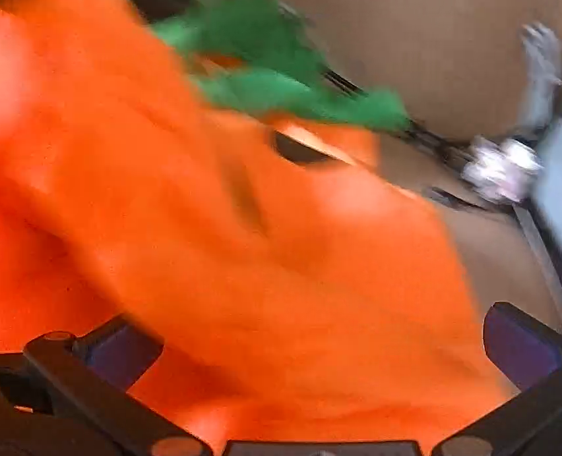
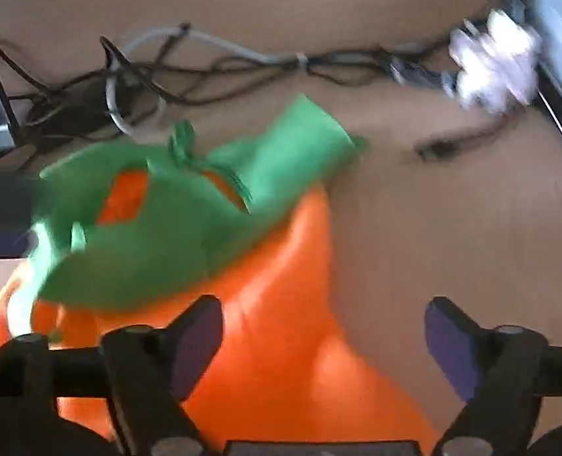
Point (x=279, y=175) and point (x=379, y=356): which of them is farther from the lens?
point (x=279, y=175)
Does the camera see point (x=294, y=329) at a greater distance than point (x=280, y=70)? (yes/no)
no
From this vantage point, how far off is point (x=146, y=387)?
roughly 2.9 in
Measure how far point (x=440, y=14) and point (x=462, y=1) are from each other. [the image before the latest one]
roughly 1.2 in
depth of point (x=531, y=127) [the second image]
roughly 13.4 in
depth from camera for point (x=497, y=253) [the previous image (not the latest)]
roughly 16.2 in
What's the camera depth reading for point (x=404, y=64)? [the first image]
roughly 20.9 in
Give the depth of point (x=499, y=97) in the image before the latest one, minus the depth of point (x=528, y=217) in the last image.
9.2 in
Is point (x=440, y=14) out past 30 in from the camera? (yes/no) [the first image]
no
